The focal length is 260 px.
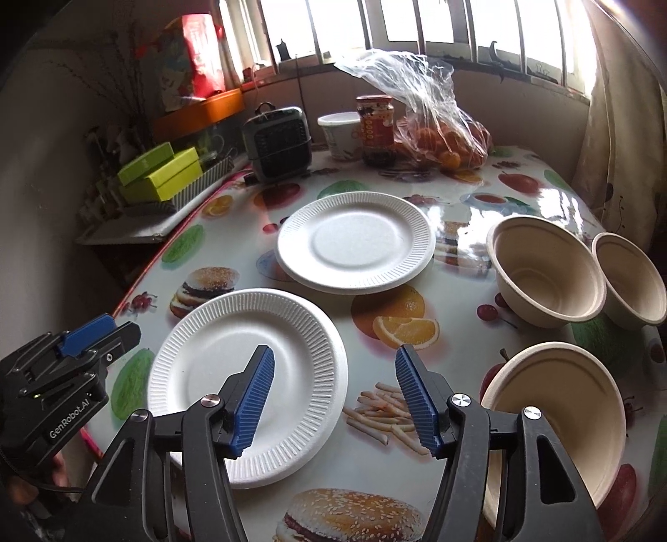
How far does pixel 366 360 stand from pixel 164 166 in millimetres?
584

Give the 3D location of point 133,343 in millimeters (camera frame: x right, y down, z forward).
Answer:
(-143, 43, 141)

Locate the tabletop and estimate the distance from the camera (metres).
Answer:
[459, 200], 0.323 metres

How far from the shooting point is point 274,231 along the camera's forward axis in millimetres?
333

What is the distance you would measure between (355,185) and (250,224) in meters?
0.174

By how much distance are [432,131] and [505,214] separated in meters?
0.204

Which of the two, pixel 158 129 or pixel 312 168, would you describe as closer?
pixel 312 168

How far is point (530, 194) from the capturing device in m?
0.315

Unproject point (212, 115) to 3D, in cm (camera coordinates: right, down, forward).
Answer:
(-31.9, -44.7, 52.0)

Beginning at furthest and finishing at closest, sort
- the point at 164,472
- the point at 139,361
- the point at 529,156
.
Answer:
the point at 529,156
the point at 139,361
the point at 164,472

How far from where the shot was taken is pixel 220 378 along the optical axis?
0.195 m

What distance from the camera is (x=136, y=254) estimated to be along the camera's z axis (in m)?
0.808

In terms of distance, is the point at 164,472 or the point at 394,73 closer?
the point at 164,472

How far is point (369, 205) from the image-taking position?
319 millimetres

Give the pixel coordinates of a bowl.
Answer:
(575, 384)

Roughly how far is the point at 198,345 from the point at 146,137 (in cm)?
89.3

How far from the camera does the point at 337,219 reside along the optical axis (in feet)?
1.024

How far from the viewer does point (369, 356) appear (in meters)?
0.192

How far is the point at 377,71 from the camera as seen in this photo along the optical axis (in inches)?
14.45
